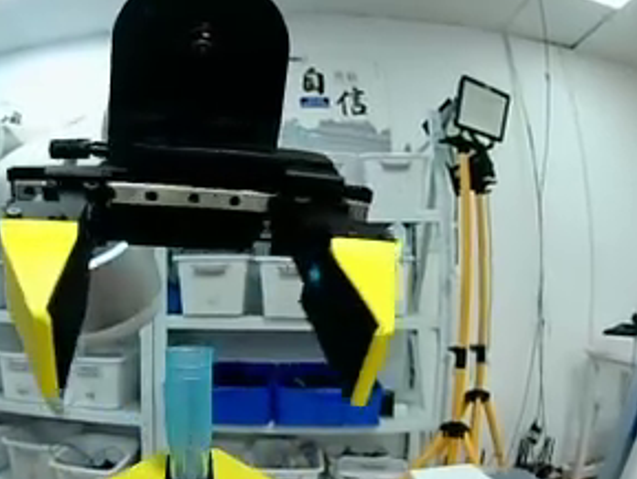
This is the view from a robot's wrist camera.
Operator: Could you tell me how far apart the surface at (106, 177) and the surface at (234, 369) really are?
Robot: Approx. 2.14 m
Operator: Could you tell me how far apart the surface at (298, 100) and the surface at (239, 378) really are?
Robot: Approx. 1.47 m
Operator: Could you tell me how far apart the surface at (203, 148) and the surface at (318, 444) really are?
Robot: Approx. 2.15 m
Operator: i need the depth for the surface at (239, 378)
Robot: Approx. 2.05 m
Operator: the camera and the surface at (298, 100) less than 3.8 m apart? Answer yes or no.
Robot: Yes
